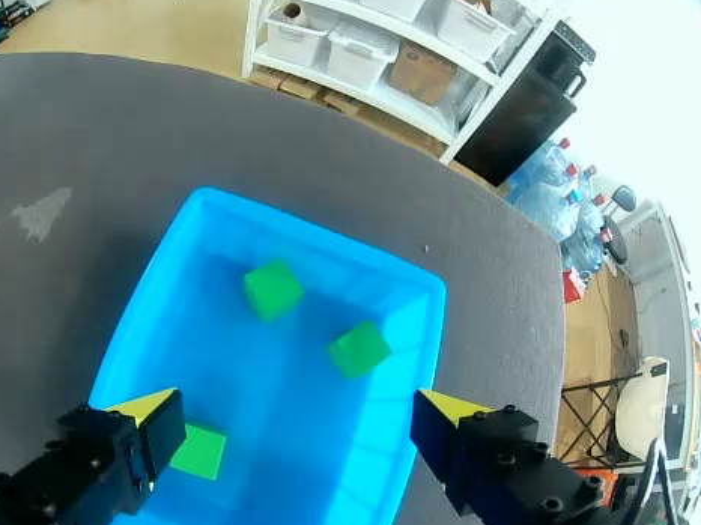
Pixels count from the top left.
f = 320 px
From where the picture was taken, point (242, 193) is about 0.263 metres away.
From where the picture was taken, point (185, 276) is about 0.200 metres away.
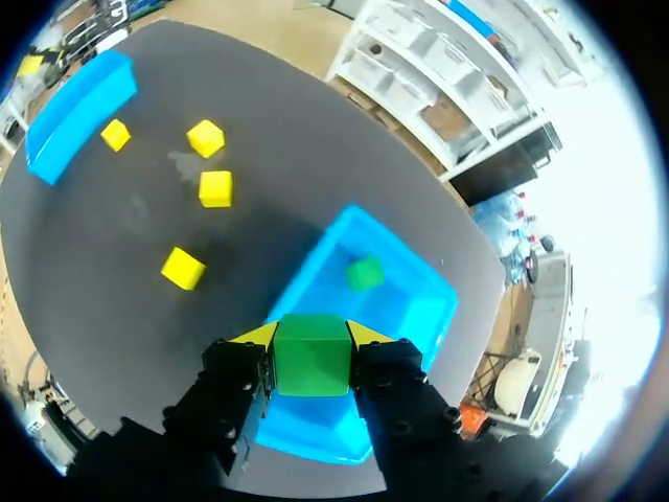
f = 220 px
From where the picture was taken, point (234, 344) is about 0.080 metres away.
From where the picture was taken, the green plastic cube near (312, 361) is about 0.088 metres away.
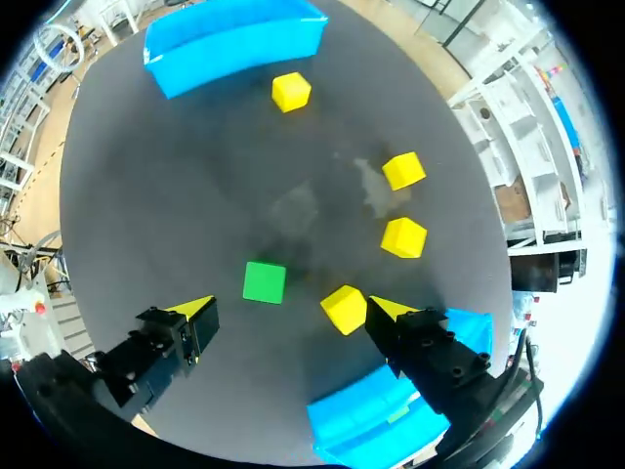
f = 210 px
From where the picture was taken, the green cube near (265, 281) is about 0.150 metres away.
From where the picture was taken, point (149, 215) is about 0.173 metres away.
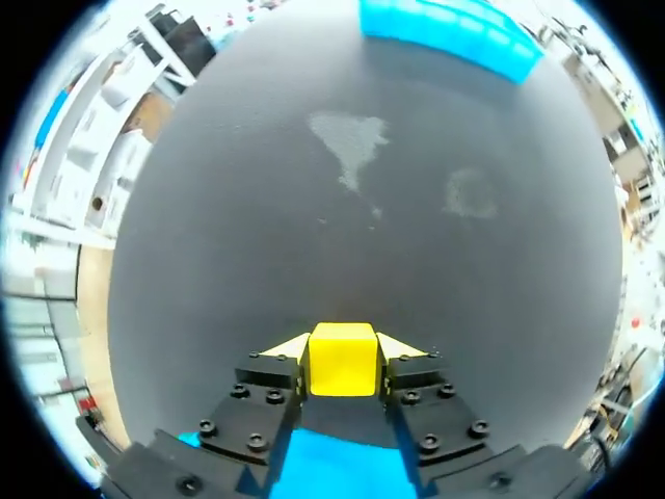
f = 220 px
From where the picture was taken, point (306, 413) is about 0.126 metres away.
From where the picture was taken, the yellow cube near (342, 358) is about 0.093 metres away.
